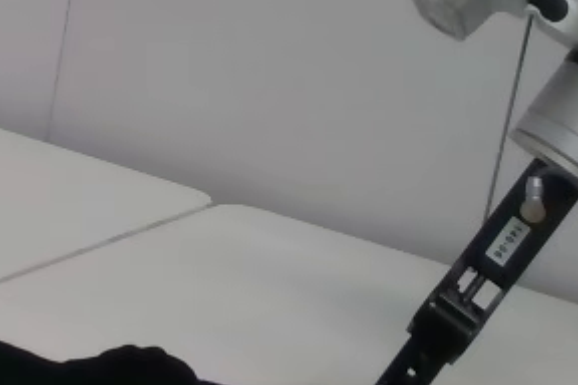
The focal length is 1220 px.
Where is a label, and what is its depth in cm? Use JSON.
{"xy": [514, 231], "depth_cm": 48.8}
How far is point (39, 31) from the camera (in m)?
1.009
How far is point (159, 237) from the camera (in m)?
0.803
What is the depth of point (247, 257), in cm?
79.6
